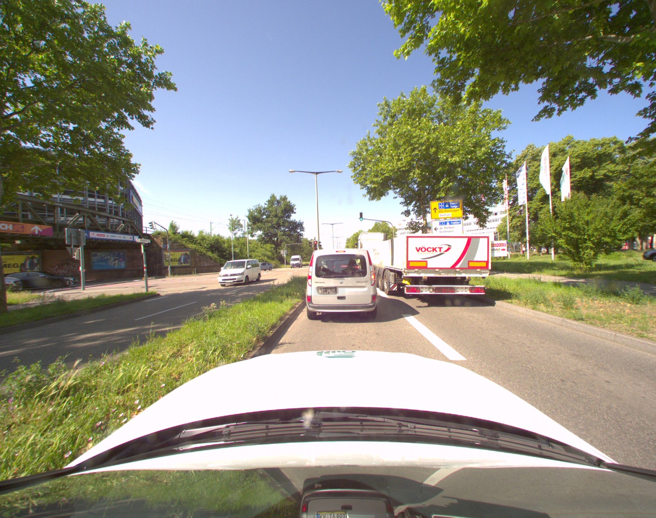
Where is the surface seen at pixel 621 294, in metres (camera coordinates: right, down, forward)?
(7.81, 0.97, 6.62)

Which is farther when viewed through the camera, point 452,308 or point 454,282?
point 454,282

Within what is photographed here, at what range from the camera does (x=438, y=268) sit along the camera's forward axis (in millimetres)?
7108

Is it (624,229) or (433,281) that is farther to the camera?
(624,229)

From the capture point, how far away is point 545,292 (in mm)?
8208

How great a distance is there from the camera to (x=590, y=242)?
14.5m

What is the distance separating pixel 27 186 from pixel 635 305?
22.8m

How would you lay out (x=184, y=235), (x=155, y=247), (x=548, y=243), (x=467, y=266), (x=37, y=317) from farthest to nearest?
(x=184, y=235) → (x=155, y=247) → (x=548, y=243) → (x=37, y=317) → (x=467, y=266)

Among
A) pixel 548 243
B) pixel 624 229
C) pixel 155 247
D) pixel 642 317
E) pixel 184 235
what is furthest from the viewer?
pixel 184 235

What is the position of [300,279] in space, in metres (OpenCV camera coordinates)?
(-1.93, 1.28, 14.76)

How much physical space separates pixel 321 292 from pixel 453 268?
157 inches

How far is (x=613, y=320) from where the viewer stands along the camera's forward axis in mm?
4876

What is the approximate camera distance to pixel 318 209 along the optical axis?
24.5 meters

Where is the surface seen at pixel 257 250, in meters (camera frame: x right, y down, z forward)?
(-19.04, -1.72, 61.93)

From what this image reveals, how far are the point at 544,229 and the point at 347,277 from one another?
52.8 feet

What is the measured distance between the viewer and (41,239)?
26.4 metres

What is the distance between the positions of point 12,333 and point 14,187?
6.56 metres

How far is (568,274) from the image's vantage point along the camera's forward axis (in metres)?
14.0

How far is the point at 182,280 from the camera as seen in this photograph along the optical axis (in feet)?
86.9

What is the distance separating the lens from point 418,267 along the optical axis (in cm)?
716

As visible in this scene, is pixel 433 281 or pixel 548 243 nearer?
pixel 433 281

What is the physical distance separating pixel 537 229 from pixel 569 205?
2539 millimetres

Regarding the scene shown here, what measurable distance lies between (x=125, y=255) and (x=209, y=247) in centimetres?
1187
